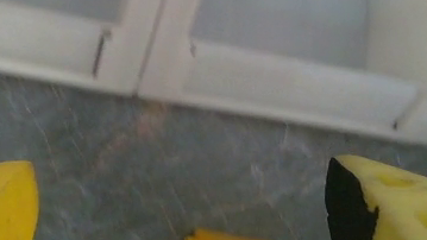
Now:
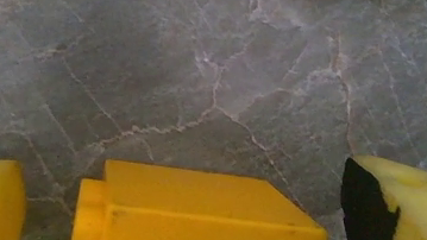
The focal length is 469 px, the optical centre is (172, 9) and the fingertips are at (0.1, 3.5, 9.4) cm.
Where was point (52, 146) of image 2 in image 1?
[175, 213]
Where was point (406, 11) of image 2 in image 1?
[364, 148]
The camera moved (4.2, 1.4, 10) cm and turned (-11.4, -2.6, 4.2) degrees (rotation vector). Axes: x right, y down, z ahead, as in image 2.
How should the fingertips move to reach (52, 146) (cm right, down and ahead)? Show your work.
In image 1: (175, 213)
Lens distortion: small
With the camera's turn undone = (175, 213) rotated by (11.4, 2.6, -4.2) degrees = (206, 108)
Shift in x = 206 − 52 = 154 px
Pixels from centre = 206 − 172 = 34 px
Depth = (focal length × move right − pixels from centre × move ahead) / shift = (469 × 4.2 − 34 × 10) / 154 = (1969.8 − 340) / 154 = 1629.8 / 154 = 10.6 cm
Right of the camera = (x − centre x) × depth / focal length = (52 − 172) × 10.6 / 469 = -2.7 cm
Down from the camera = (y − centre y) × depth / focal length = (146 − 9) × 10.6 / 469 = 3.1 cm
Offset = (right, down, depth) − fingertips = (-2.7, 3.1, 10.6) − (0.1, 3.5, 9.4) = (-2.8, -0.4, 1.2) cm
Between the fingers? maybe
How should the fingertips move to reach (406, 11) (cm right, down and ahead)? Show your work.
In image 1: (364, 148)
Lens distortion: small, but the point shifts too little to triangulate reliably
Estimated depth ≈ 12.0 cm
Right of the camera = (x − centre x) × depth / focal length = (406 − 172) × 12.0 / 469 = 6.0 cm
Down from the camera = (y − centre y) × depth / focal length = (11 − 9) × 12.0 / 469 = 0.1 cm
Offset = (right, down, depth) − fingertips = (6.0, 0.1, 12.0) − (0.1, 3.5, 9.4) = (5.9, -3.4, 2.6) cm
Between the fingers? no
